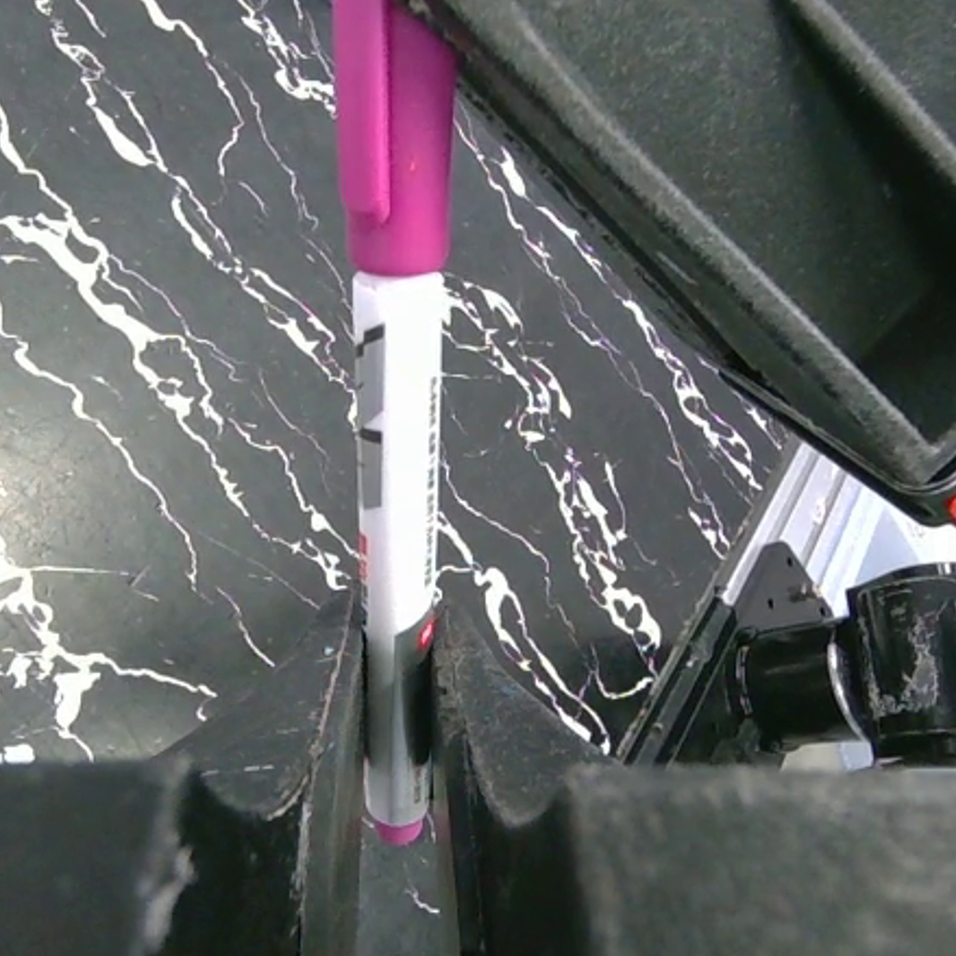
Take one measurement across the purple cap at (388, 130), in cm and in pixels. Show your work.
Actual size: about 1.1 cm
Opposite edges: (338, 130), (451, 130)
Size in the image = 451 - 338 = 113 px
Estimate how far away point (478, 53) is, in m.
0.076
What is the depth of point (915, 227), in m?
0.093
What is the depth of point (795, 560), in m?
0.525
